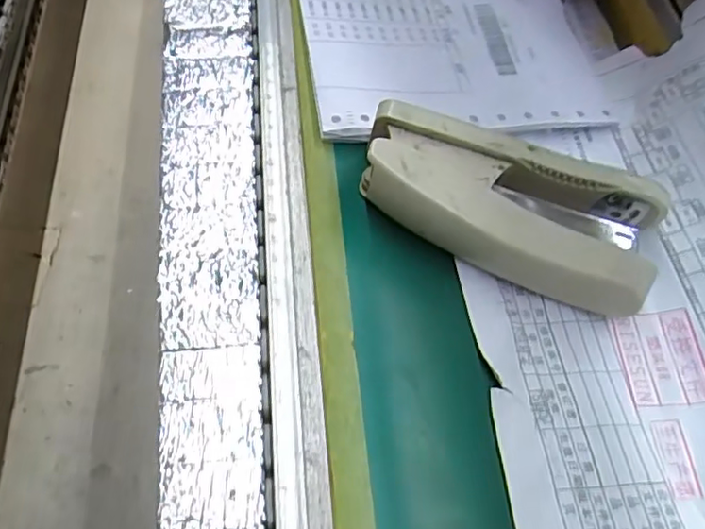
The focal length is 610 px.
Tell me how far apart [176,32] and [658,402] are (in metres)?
0.40

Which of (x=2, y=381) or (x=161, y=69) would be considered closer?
(x=2, y=381)

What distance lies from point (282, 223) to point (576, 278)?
0.379 ft

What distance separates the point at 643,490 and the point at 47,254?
328 mm

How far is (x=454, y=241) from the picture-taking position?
240 millimetres

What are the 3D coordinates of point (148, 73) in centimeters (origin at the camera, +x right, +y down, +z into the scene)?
(-14.9, -13.9, 43.5)

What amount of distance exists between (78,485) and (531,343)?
0.23 m

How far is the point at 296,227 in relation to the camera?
249 millimetres

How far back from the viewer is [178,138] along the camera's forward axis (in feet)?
1.32

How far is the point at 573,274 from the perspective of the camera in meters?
0.23

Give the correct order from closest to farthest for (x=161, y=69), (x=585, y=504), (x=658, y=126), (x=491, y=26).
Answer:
(x=585, y=504)
(x=658, y=126)
(x=491, y=26)
(x=161, y=69)

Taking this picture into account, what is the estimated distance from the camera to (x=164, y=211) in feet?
1.22

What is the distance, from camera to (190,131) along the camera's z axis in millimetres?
405

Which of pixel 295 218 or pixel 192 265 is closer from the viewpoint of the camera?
pixel 295 218

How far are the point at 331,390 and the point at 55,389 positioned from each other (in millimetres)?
191

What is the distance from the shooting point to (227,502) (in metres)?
0.29

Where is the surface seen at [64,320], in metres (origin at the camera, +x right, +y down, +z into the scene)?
(-0.165, 0.032, 0.339)

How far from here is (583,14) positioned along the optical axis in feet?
1.11

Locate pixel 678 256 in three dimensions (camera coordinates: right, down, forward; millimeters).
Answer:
(129, -3, 251)

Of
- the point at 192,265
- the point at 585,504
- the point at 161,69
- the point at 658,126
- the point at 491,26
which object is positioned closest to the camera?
the point at 585,504

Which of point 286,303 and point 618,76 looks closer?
point 286,303

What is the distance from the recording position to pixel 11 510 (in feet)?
0.95

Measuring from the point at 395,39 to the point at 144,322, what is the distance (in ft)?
0.67
